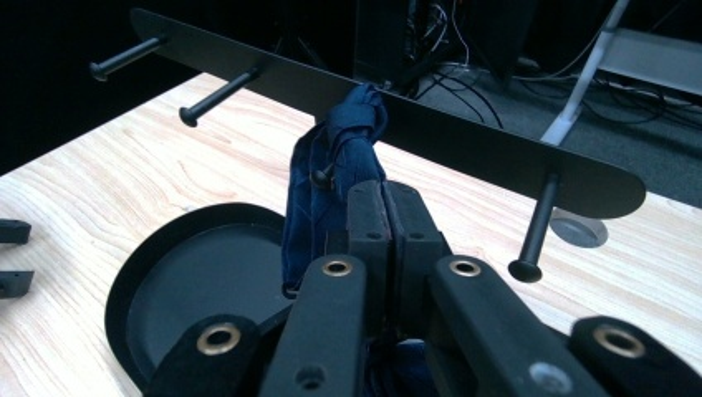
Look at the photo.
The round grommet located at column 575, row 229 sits 32.5 cm from the camera.
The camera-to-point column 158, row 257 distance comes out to 31.3 cm.
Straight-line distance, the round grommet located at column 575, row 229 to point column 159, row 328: 36.1 cm.
